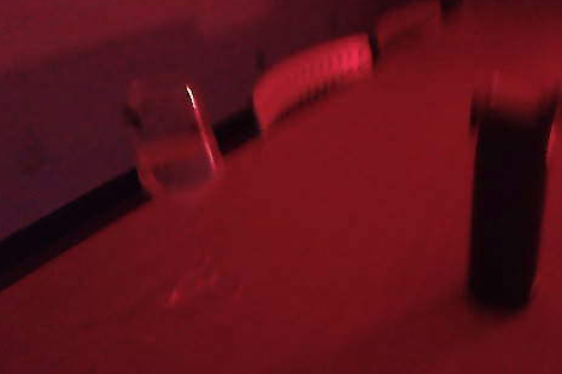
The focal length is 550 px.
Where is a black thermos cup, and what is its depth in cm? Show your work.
Location: (513, 134)
Opposite edges: (473, 199), (544, 200)
Size in pixels = sqrt((544 - 473)^2 + (200 - 199)^2) = 71 px
True size ≈ 6.0 cm
Distance from the camera = focal length * true size / size in pixels = 550 * 6.0 / 71 = 46.5 cm
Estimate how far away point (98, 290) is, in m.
0.626
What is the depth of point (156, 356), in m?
0.515
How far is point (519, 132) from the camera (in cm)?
43.6
